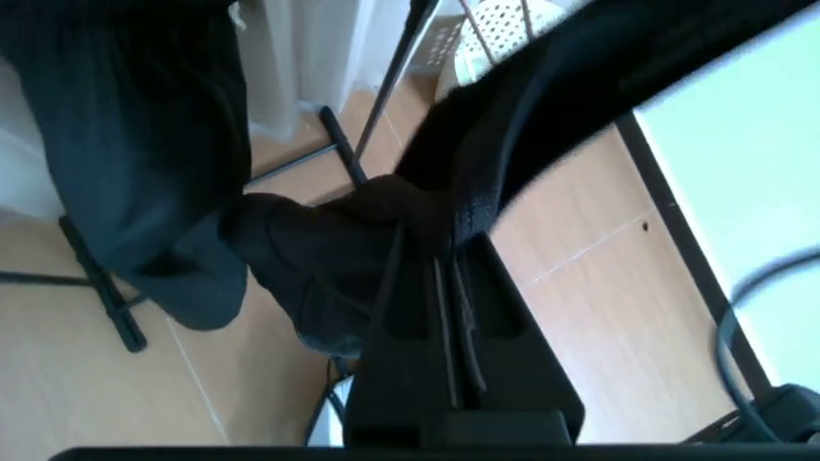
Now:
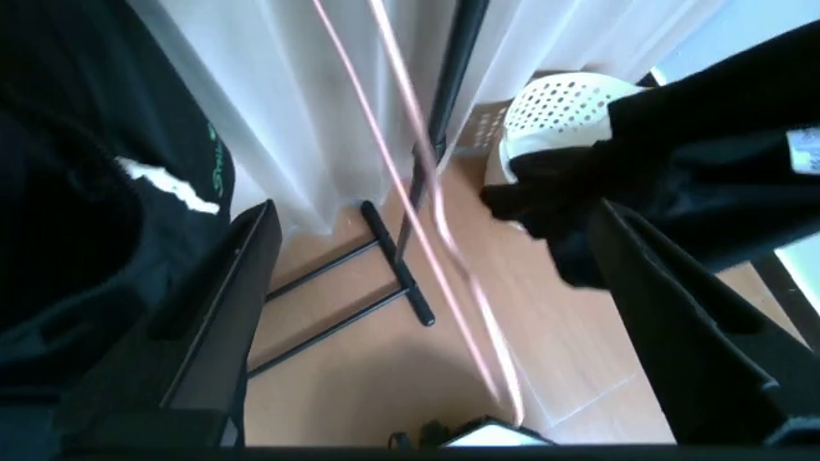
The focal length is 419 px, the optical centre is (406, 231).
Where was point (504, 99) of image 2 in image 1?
[460, 13]
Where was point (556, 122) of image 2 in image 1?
[501, 47]
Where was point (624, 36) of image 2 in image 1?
out of view
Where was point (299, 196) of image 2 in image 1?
[274, 77]
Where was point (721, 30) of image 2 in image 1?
out of view
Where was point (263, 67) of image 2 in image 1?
out of view
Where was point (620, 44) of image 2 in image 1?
out of view
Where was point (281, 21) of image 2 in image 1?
out of view
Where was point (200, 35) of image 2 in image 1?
out of view
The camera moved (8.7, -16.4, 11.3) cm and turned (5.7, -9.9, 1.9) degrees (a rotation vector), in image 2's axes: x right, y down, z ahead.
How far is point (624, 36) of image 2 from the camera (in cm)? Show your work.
Match in image 1: out of view, so can't triangulate
Depth ≈ 99.5 cm
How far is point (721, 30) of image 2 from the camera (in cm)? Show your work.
Match in image 1: out of view, so can't triangulate
Depth ≈ 110.4 cm
